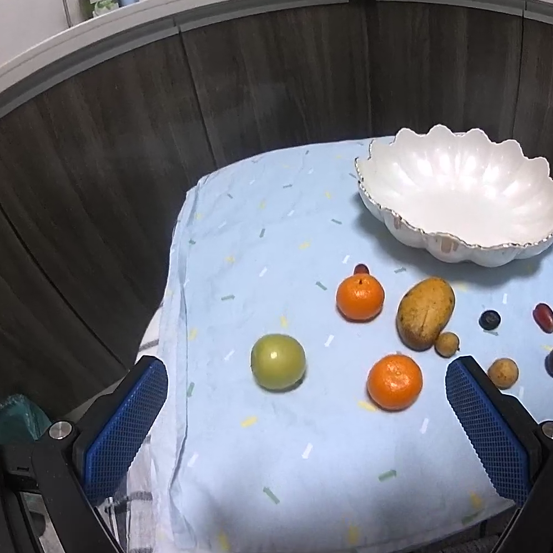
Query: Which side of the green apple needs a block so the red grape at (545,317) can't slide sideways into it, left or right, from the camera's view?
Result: Right
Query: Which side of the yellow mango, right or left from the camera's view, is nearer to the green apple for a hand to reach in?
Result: Left
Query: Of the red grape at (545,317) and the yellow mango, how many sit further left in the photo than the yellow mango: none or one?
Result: None
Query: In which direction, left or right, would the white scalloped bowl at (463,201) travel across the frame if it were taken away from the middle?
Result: Right
